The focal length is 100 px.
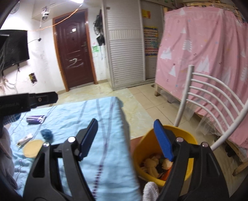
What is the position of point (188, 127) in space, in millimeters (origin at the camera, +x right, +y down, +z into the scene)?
(824, 390, 1007)

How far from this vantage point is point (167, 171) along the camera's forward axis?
0.321 meters

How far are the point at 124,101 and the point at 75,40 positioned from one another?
1868mm

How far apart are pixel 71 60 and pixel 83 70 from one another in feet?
1.397

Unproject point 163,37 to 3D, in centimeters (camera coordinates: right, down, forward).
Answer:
(59.6, -94.6, 120.5)

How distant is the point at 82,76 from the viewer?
225.2cm

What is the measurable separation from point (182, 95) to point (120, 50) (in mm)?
1328

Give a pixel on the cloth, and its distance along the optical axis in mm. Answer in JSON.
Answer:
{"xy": [107, 146], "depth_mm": 177}

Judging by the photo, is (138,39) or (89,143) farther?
(138,39)

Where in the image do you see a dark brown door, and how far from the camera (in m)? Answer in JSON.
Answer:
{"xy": [74, 49], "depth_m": 1.864}

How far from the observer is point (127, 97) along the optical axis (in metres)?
1.766

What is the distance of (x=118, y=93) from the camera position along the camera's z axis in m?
1.922

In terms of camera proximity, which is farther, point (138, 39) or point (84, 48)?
point (84, 48)

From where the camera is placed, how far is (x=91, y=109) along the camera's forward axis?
11.37 inches

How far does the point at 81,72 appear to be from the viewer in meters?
2.208

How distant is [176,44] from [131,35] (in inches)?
36.60

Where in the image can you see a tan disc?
[32, 147]

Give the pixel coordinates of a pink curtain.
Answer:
[205, 40]

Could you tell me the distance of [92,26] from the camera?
1678 millimetres

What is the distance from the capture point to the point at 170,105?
4.750ft

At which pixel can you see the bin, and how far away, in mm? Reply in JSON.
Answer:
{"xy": [143, 152], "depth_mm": 373}

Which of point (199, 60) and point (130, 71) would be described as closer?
point (199, 60)

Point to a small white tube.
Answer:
[25,140]
